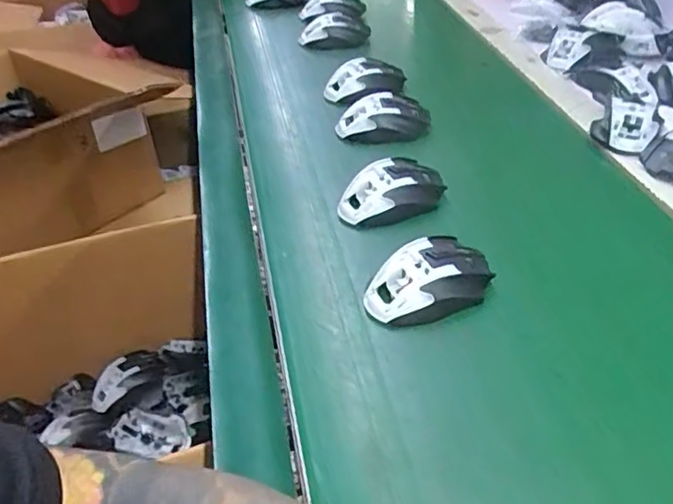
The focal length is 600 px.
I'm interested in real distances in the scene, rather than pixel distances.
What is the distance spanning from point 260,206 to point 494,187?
1.412 ft

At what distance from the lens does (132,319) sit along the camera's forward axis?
92.9cm

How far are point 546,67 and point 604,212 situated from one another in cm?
23.7

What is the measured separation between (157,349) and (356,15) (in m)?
0.646

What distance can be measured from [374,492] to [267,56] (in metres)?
0.763

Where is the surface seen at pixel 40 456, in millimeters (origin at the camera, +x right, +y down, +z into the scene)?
(-142, 98, 300)

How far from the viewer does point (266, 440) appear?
431mm

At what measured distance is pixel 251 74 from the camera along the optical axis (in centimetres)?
94.0

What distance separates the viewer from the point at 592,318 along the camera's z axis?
0.876m

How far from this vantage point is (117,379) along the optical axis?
92.6 centimetres

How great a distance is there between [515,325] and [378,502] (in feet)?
1.914

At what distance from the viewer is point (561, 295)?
886 mm

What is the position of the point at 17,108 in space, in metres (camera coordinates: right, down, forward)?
(-0.718, -0.325, 1.382)

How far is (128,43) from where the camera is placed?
57.64 inches

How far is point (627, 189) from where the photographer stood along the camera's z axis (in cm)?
73.0

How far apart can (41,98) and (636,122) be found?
1289mm

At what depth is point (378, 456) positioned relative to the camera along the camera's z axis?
0.422 m

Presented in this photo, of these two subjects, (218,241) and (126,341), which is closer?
(218,241)

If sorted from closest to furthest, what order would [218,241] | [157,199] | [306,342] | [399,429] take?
1. [399,429]
2. [306,342]
3. [218,241]
4. [157,199]

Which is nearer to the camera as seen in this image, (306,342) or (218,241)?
(306,342)

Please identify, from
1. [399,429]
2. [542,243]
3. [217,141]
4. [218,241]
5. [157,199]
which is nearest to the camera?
[399,429]

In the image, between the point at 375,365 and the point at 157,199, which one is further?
the point at 157,199

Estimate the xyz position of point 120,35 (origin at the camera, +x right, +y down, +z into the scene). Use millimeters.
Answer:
(-531, -534, 1491)
